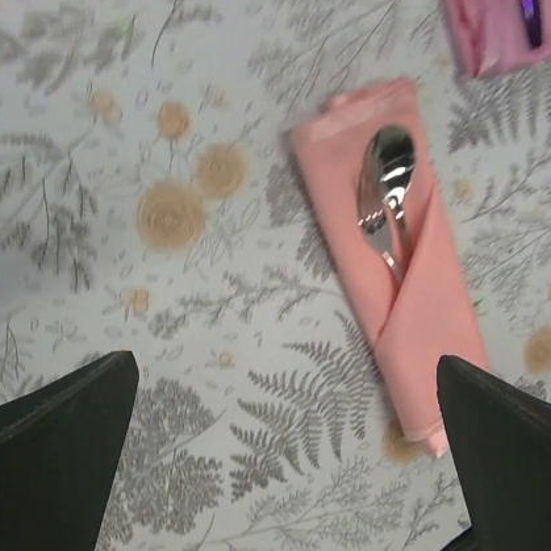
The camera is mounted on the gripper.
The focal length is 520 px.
Q: How far must the arm move sideways so the gripper is aligned with the narrow salmon-pink cloth case at (418, 321)?
A: 9.1 centimetres to the right
Q: How far must the jaws travel forward to reach the level of the narrow salmon-pink cloth case at (418, 321)?
A: about 14.0 centimetres
Q: Where is the silver spoon at (392, 157) left-right relative to the gripper fingers, and how far?
A: 6.7 centimetres to the right
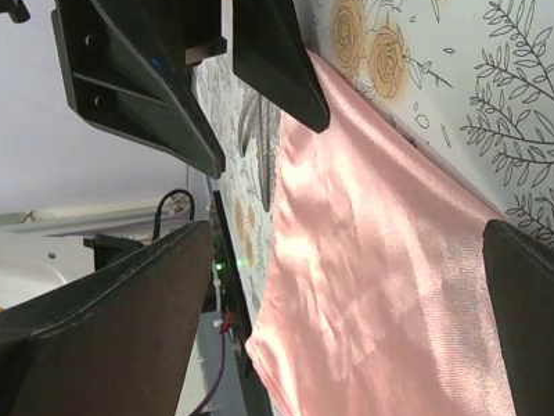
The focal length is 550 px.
Q: How far must the arm move sideways so the gripper is aligned with the cloth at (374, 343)?
A: 1.1 centimetres to the right
Q: How far must the jaws travel forward to reach the level of the cloth?
A: about 1.0 centimetres
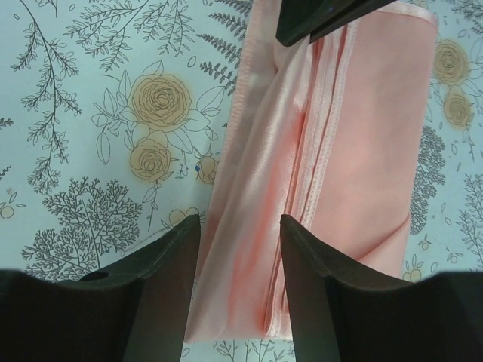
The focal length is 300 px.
Q: How far must the arm move sideways so the gripper is aligned with the cloth at (327, 116)?
A: 6.3 centimetres to the right
Q: How far must the jaws travel forward to reach the level of the cloth at (327, 116)?
A: about 9.4 centimetres
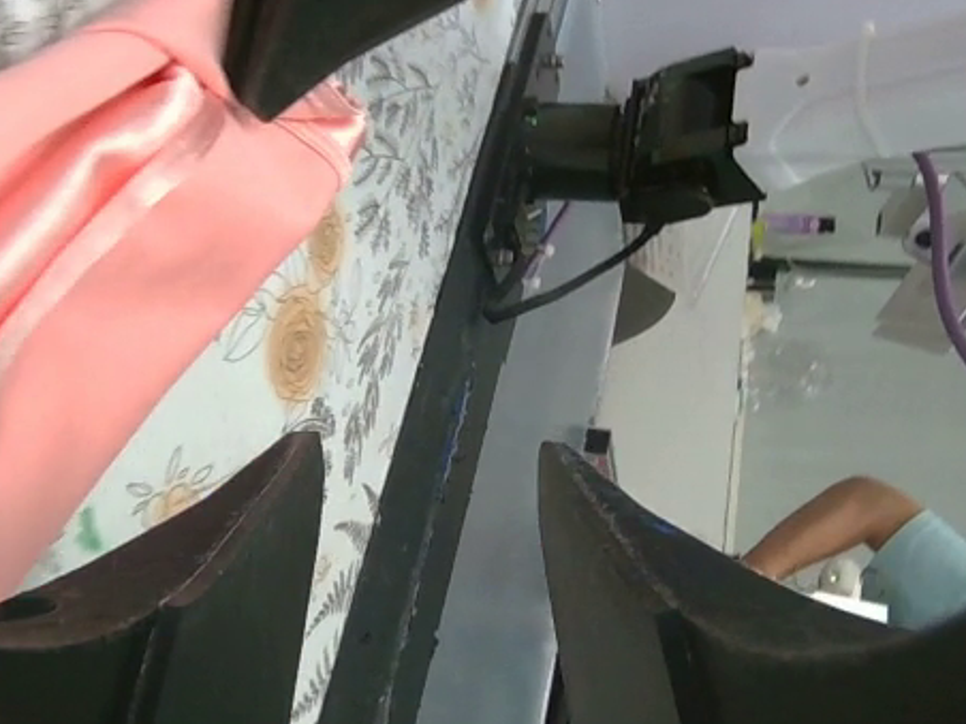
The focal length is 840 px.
Q: How far must the arm move sideways so the gripper is aligned with the cloth at (7, 261)?
A: 8.0 centimetres to the left
Q: How far must the jaws travel forward to reach the level of the cloth at (7, 261)?
A: about 3.3 centimetres
